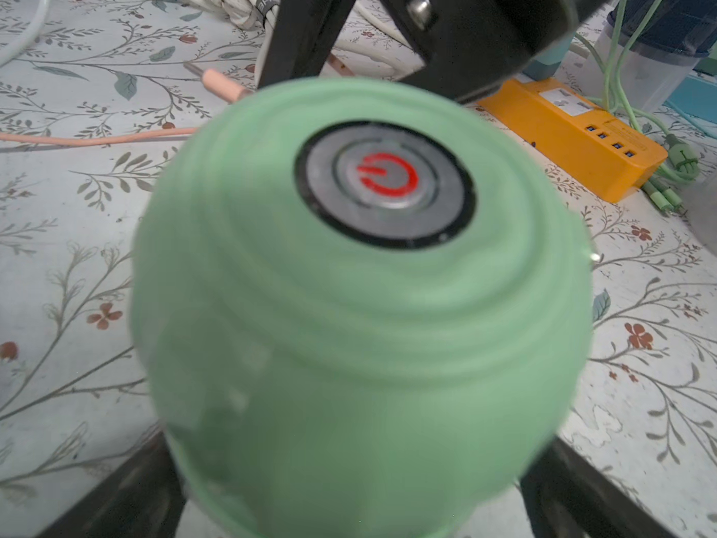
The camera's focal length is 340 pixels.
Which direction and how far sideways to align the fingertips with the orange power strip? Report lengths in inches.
6.1 inches to the right

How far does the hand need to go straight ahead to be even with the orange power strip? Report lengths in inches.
about 7.7 inches

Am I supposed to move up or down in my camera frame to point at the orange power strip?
up

